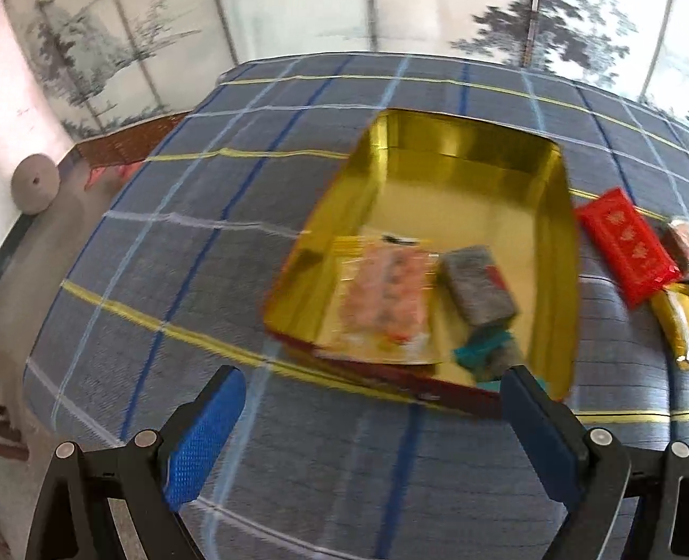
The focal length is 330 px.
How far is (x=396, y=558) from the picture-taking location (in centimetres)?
13.5

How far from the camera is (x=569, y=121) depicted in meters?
0.331

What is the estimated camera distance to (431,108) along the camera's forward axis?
363 mm

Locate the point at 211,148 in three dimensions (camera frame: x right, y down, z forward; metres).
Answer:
(-0.177, -0.170, 0.380)

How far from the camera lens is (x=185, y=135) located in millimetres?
419

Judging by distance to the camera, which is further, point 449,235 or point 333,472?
point 449,235

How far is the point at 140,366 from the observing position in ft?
0.740

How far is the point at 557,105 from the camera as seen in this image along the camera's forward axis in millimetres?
356

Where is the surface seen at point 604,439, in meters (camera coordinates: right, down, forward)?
(0.064, 0.041, 0.056)

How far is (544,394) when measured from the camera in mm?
78

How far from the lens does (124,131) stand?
4.325 ft

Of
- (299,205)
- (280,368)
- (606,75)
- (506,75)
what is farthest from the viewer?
(606,75)

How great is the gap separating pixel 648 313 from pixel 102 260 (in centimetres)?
54.3

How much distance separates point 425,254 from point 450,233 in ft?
0.197

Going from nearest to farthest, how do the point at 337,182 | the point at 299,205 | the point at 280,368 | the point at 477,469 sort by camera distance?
the point at 477,469
the point at 280,368
the point at 337,182
the point at 299,205

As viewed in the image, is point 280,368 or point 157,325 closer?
point 280,368

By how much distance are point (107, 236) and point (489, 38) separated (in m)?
1.054

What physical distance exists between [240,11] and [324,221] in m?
1.070

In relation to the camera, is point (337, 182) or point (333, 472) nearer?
point (333, 472)

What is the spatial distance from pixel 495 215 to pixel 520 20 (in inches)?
34.02

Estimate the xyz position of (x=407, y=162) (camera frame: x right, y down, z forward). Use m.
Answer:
(0.061, -0.117, 0.305)

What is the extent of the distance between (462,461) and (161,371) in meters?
0.223

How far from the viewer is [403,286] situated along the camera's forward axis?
0.186 meters
